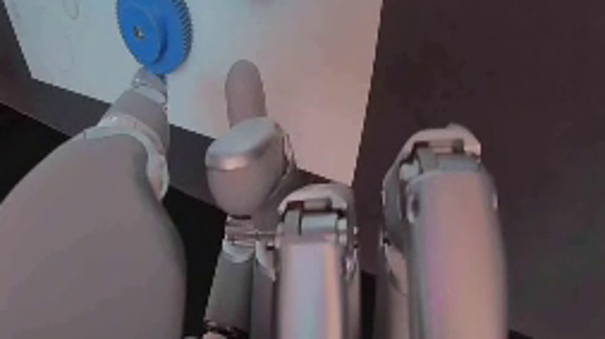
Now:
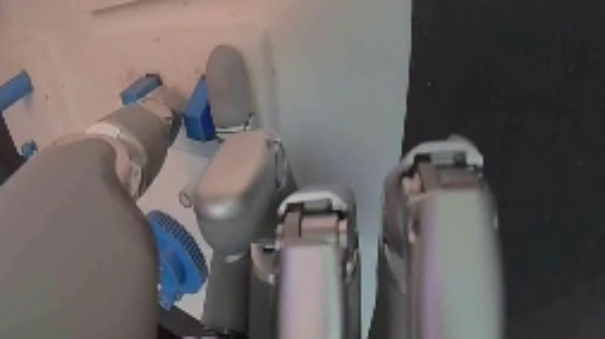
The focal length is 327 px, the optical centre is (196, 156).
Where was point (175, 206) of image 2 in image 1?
out of view
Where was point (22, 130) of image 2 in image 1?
out of view
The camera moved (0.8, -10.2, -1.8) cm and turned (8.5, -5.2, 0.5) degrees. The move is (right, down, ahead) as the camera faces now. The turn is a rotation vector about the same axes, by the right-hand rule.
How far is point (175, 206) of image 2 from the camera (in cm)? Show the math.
Same point in image 1: out of view, so can't triangulate
Depth by eye ≈ 22.4 cm
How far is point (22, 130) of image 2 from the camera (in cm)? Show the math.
Same point in image 1: out of view, so can't triangulate
Depth by eye ≈ 31.3 cm
